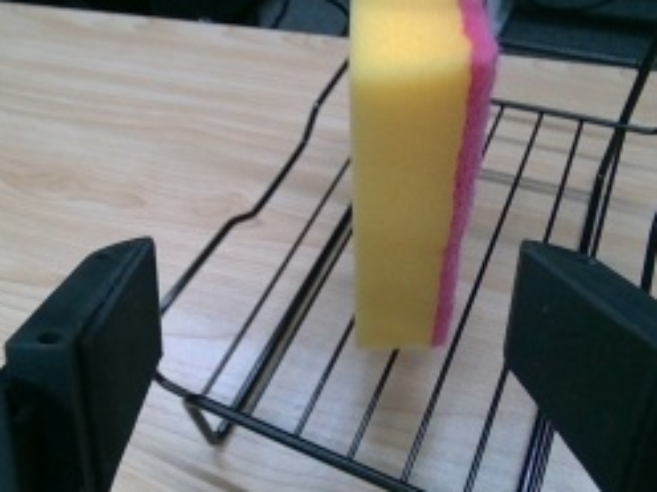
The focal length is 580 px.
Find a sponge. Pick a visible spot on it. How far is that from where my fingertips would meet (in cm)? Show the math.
Where the fingertips would meet: pixel (333, 292), depth: about 11.2 cm
Sponge: pixel (422, 41), depth: about 11.9 cm
Forward = object depth - fingertip depth = 11.9 - 11.2 = 0.7 cm
Right of the fingertips: about 1.9 cm
Down from the fingertips: about -5.2 cm
Straight-line distance = sqrt(forward^2 + right^2 + down^2) = sqrt(0.7^2 + 1.9^2 + (-5.2)^2) = 5.6 cm
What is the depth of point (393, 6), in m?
0.130
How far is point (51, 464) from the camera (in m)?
0.072
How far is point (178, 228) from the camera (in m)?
0.294
